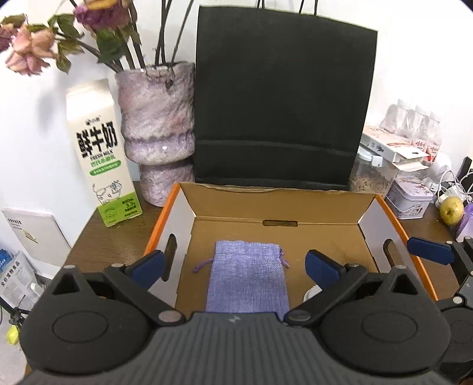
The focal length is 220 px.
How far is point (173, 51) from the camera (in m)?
0.305
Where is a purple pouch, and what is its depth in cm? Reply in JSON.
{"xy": [247, 274], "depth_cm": 26.9}
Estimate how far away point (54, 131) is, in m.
0.397
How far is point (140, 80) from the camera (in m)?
0.241
